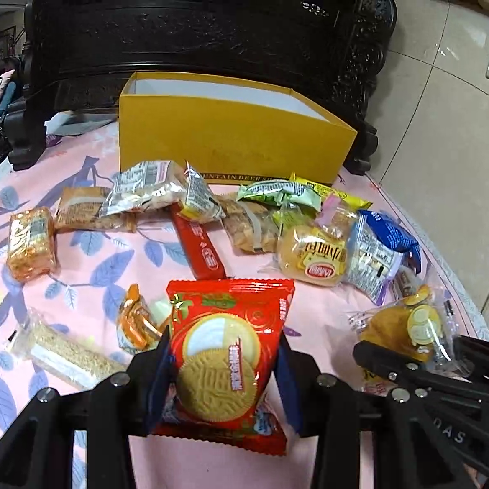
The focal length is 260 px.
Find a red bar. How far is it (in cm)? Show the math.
Position in the image: (199, 247)
Edge pixels: (182, 249), (209, 236)
Apparent span = sqrt((209 - 182)^2 + (249 - 236)^2) = 30 px
True span: about 2.9 cm
Depth = focal length * true span / apparent span = 260 * 2.9 / 30 = 25.1 cm
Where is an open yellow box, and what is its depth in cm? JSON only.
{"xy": [234, 134], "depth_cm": 28.2}
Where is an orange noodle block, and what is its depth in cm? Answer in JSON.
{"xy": [29, 242], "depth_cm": 18.4}
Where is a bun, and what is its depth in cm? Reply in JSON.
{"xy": [311, 255], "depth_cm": 22.5}
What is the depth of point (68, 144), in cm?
36.1
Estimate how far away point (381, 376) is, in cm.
12.4
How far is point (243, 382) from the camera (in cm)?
9.3
